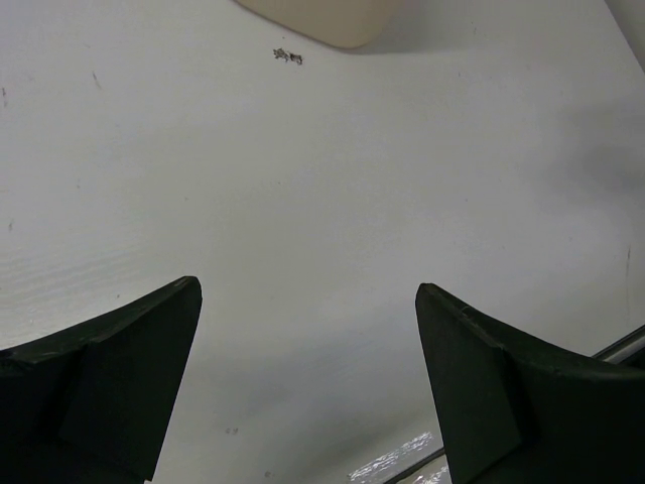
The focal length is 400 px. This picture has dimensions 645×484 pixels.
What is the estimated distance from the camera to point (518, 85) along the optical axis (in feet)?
1.598

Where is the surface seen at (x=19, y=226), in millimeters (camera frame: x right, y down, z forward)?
(-210, -13, 271)

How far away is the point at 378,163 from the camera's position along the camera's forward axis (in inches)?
15.14

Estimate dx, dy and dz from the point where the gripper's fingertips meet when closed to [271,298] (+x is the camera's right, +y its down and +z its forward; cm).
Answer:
(-3.4, 2.5, 16.5)

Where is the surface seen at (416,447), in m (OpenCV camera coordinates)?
(0.076, 0.163, 0.318)

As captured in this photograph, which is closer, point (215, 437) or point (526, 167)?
point (215, 437)

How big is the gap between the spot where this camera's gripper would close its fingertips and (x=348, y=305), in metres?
0.189

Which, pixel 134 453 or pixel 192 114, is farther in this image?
pixel 192 114

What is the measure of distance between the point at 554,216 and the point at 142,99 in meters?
0.437

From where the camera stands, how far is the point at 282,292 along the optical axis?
31.8cm

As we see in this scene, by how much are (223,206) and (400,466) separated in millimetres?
251

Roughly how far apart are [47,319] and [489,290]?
368 millimetres

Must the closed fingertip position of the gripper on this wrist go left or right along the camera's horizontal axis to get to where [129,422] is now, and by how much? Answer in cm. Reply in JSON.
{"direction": "left", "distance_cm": 4.2}

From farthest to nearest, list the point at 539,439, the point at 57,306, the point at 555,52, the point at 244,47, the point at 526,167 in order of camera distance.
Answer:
1. the point at 555,52
2. the point at 526,167
3. the point at 244,47
4. the point at 57,306
5. the point at 539,439

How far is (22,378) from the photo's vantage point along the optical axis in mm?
64

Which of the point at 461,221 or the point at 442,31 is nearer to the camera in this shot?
the point at 461,221

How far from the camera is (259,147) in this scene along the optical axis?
348mm

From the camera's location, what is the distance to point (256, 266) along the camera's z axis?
31.8cm

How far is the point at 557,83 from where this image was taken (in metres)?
0.514

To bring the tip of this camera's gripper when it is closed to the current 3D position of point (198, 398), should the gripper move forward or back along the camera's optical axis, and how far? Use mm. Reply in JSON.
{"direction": "forward", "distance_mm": 128}

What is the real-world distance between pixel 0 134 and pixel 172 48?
152mm

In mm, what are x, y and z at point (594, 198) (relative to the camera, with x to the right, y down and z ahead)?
(328, -58, 474)

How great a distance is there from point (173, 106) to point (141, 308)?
27.0 centimetres

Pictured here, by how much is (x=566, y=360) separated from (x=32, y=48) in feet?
1.313

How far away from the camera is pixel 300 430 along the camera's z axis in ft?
0.965

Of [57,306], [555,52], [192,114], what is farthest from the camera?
[555,52]

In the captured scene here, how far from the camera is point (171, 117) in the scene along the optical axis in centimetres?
32.9
